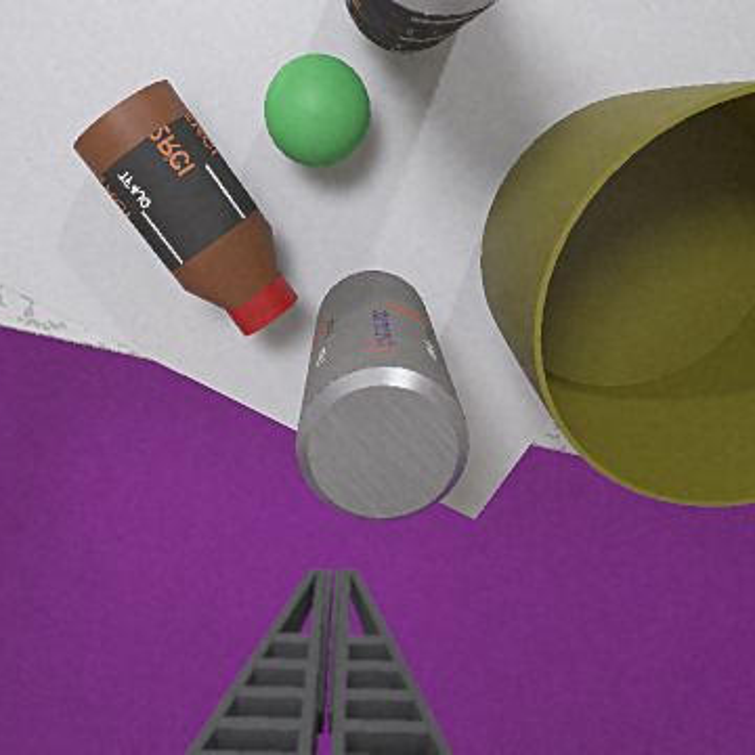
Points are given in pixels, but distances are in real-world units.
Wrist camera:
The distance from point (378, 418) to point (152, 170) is 13.6 cm.
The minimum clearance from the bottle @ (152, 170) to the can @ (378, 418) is 1.2 cm.
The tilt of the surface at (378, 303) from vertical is 0°.
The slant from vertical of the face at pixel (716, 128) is 89°.
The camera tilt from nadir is 22°.
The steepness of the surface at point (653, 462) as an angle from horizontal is 90°.
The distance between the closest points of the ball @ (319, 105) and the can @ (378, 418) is 5.0 cm.
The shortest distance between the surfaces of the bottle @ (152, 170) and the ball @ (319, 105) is 2.1 cm.
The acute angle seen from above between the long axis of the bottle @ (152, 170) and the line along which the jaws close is 56°.
